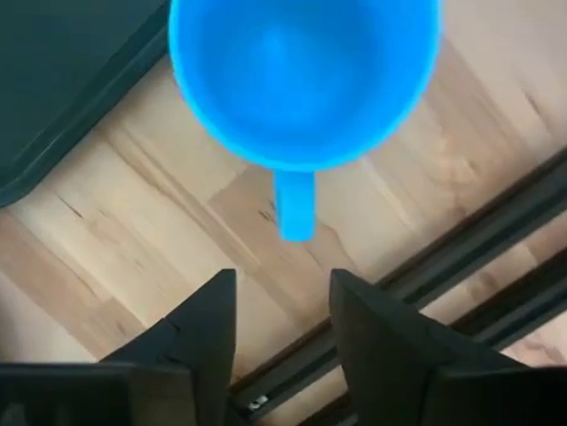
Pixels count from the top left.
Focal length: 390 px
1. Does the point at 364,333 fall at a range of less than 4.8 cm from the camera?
No
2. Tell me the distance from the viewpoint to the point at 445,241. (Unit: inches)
9.9 in
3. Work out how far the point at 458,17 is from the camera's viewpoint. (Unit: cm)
22.3 cm
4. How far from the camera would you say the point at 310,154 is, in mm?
153 mm
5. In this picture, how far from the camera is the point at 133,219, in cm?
23.6 cm
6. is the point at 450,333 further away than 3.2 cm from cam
Yes
